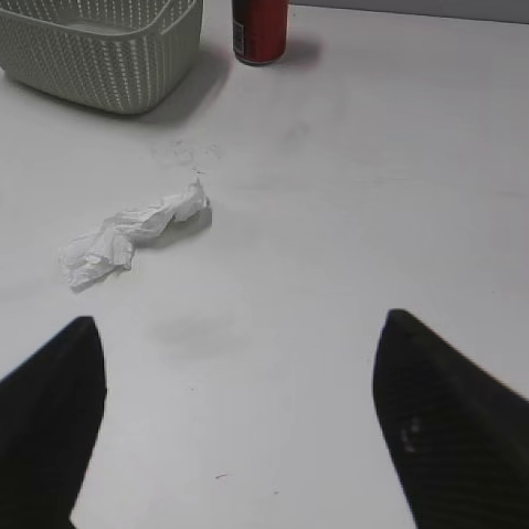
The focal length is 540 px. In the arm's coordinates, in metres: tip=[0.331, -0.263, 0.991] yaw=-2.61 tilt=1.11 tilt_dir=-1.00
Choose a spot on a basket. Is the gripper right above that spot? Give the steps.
Basket: pixel (114, 55)
Spot straight below the gripper: below the picture
Gap right in the picture ≈ -0.107 m
Gap up in the picture ≈ 0.343 m
Picture right, in the arm's axes = (cos(yaw), sin(yaw)) = (cos(-2.61), sin(-2.61)) = (-0.862, -0.507)
Picture up, in the arm's axes = (-sin(yaw), cos(yaw)) = (0.507, -0.862)
Move = gap right × picture right + gap up × picture up = -0.107 × (-0.862, -0.507) + 0.343 × (0.507, -0.862) = (0.266, -0.241) m
Goal = tip + move = (0.331, -0.263) + (0.266, -0.241) = (0.597, -0.504) m
Distance to move = √(0.266² + (-0.241)²) = 0.359 m
Lined up (within 0.02 m)? 0.359 ≥ 0.02, so no
